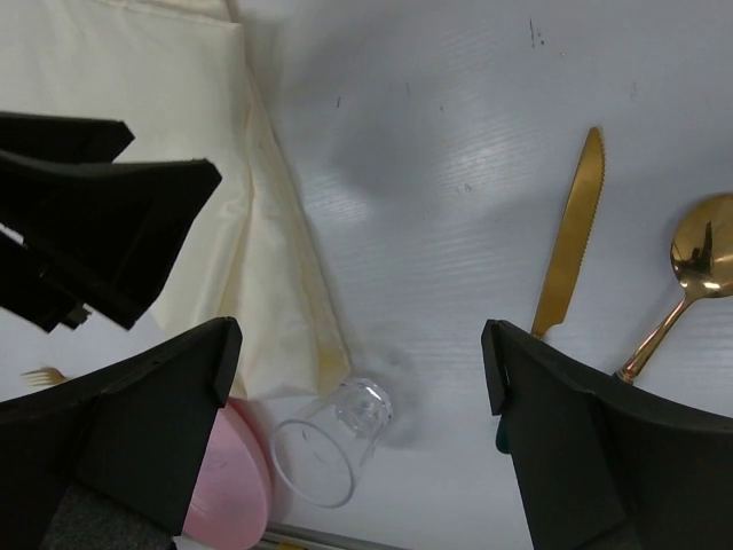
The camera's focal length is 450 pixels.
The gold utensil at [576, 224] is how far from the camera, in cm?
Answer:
around 23.2 centimeters
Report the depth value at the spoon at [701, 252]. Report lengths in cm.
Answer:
around 20.6 centimeters
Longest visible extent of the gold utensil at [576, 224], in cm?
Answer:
around 10.7 centimeters
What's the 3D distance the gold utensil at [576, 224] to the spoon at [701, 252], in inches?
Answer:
around 2.2 inches
